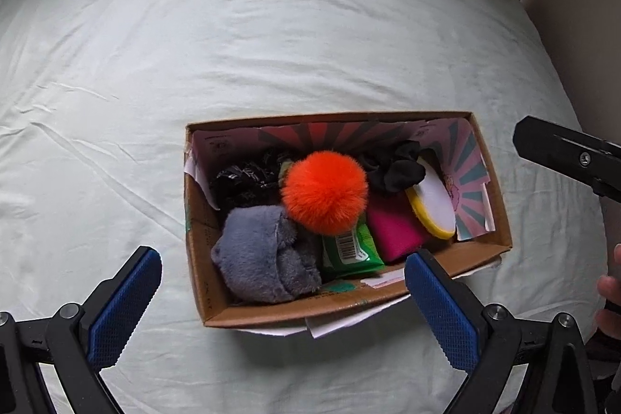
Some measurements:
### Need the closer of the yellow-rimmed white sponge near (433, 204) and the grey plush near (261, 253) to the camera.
the grey plush

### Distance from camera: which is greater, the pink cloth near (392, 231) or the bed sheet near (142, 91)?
the bed sheet

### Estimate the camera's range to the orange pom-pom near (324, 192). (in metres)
0.234 m

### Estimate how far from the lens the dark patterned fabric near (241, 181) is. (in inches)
10.9 in

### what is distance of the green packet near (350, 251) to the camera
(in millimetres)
270 mm

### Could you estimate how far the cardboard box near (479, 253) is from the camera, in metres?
0.251 m

